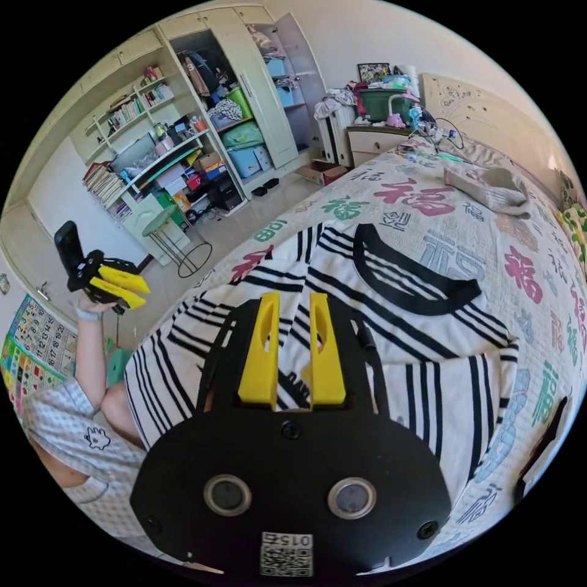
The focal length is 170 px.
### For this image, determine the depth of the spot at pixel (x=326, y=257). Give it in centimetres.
31.6 centimetres

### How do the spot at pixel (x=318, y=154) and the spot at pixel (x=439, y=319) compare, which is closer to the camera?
the spot at pixel (x=439, y=319)

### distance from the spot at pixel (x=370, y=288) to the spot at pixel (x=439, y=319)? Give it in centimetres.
11.8 centimetres

